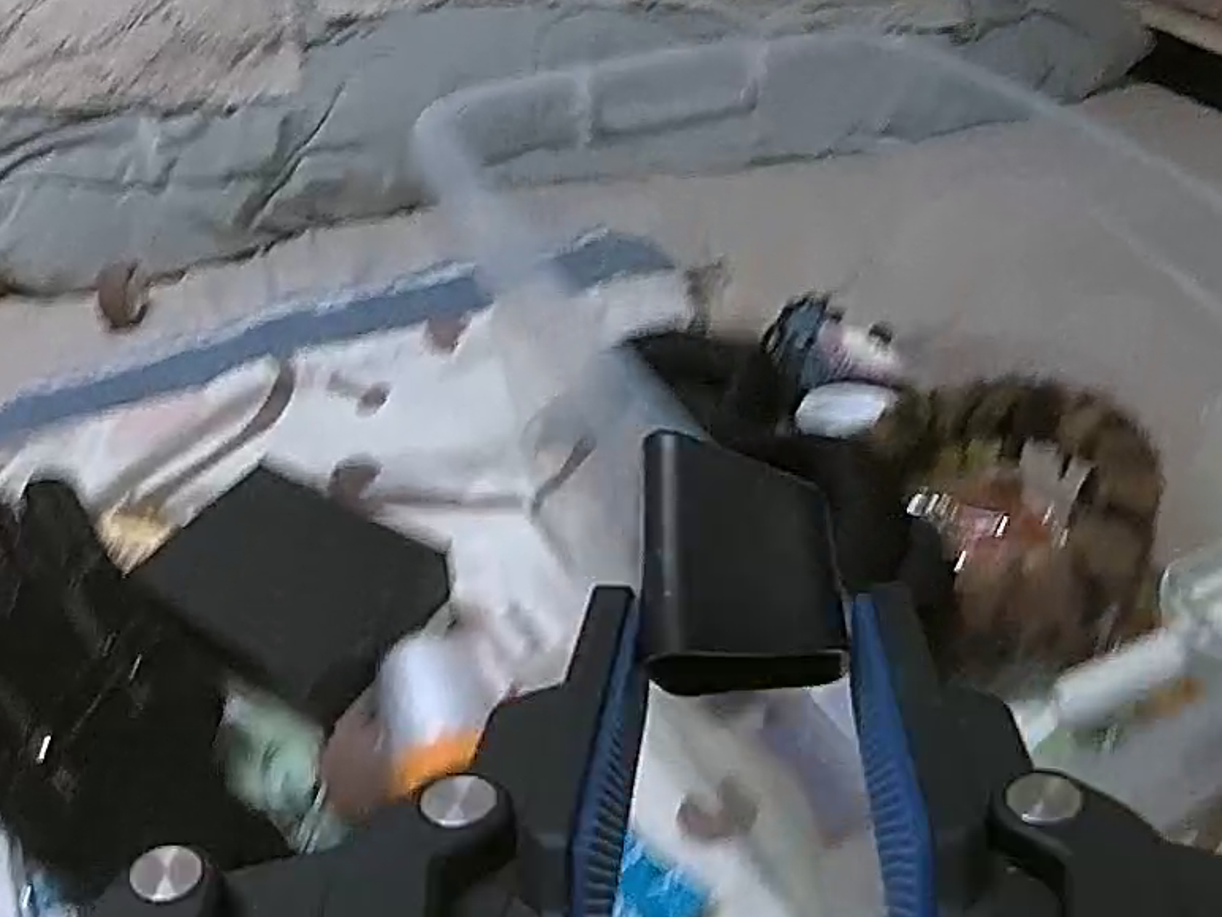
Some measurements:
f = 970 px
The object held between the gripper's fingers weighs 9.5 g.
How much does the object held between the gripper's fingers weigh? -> 9.5 g
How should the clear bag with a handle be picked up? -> Lift it by its handle.
Estimate how far from the lens the item near (736, 561) is. Answer in millimeters. Roughly is fine. Say it as you would aloud. -> one hundred eighteen millimetres
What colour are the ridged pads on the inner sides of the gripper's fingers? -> The ridged pads are blue.
Determine whether the item near (736, 561) is wider than 11 millimetres. -> yes
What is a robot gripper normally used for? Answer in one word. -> Grasping
